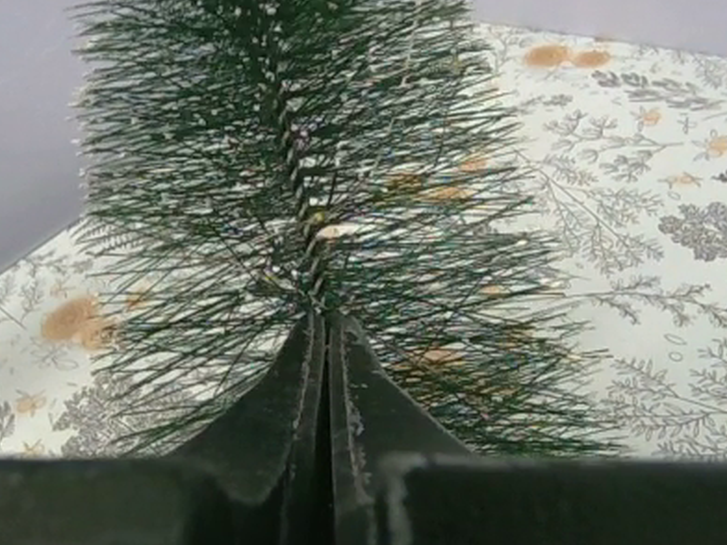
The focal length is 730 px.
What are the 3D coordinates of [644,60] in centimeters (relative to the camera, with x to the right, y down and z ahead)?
(22.8, -17.3, 59.1)

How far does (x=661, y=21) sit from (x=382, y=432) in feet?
1.950

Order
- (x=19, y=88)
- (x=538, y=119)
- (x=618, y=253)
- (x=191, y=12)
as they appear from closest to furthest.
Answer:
(x=191, y=12) < (x=618, y=253) < (x=538, y=119) < (x=19, y=88)

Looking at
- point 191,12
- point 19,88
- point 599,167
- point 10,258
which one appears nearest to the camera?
point 191,12

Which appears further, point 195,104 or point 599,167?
point 599,167

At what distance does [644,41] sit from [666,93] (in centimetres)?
8.2

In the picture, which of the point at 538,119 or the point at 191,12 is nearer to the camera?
the point at 191,12

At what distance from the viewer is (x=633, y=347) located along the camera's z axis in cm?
39.1

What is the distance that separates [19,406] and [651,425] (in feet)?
1.270

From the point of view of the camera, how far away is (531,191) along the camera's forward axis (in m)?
0.506

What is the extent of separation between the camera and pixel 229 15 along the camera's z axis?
6.32 inches

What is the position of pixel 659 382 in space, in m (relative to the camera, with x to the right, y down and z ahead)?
(0.148, 0.055, 0.372)

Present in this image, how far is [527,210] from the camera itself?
0.489 meters

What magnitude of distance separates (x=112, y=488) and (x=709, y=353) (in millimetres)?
390

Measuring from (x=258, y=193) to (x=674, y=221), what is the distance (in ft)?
1.164

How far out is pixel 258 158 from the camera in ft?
0.553

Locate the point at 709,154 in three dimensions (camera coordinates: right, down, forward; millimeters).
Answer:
(230, -79, 488)

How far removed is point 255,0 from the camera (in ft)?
0.527

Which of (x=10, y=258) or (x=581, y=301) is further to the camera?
(x=10, y=258)

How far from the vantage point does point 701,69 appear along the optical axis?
1.843 feet

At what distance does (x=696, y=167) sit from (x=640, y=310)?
5.28 inches

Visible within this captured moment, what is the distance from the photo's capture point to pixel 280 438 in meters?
0.085

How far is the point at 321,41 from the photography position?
0.550 ft
